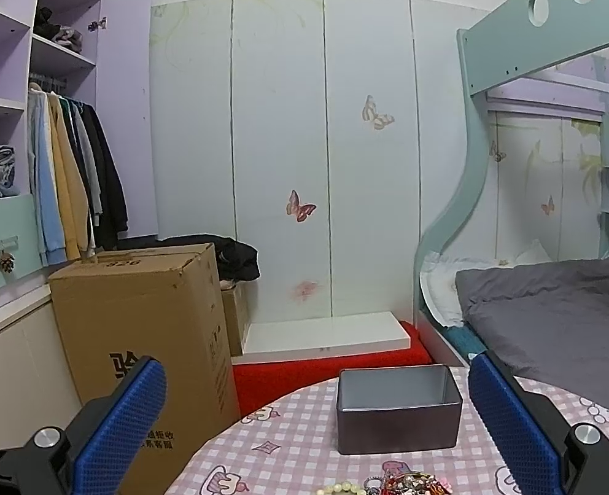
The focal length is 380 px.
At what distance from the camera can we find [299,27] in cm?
142.2

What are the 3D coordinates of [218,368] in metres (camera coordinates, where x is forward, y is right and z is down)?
(1.023, -0.245, 0.341)

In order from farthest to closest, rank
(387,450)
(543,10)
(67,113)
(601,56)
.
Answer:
(601,56) > (67,113) > (543,10) > (387,450)

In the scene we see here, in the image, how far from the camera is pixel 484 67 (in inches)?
49.91

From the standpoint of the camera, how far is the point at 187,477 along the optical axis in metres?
0.355

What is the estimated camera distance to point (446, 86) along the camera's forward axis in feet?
4.843

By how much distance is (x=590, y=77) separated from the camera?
1430 millimetres

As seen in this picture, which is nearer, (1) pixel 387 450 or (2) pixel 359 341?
(1) pixel 387 450

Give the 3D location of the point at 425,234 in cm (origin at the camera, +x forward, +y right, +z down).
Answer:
(158.8, 52.3, -5.8)

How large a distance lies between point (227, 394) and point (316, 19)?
1.490 m

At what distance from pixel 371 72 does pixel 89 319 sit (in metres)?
1.385

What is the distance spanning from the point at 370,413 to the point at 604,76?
2162 mm

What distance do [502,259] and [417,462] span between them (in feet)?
4.927

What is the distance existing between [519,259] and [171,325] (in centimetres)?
151.6

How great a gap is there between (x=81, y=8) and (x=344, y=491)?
1.936 m

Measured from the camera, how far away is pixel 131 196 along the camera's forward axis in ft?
4.752

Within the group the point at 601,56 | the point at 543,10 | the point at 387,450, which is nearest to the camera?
the point at 387,450

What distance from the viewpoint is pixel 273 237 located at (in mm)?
1586

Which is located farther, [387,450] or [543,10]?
[543,10]

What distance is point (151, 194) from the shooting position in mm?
1477

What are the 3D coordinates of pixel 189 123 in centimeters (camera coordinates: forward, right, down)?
(148.1, -48.3, -51.5)

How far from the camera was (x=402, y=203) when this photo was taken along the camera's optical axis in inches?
61.89

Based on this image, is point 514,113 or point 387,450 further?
point 514,113
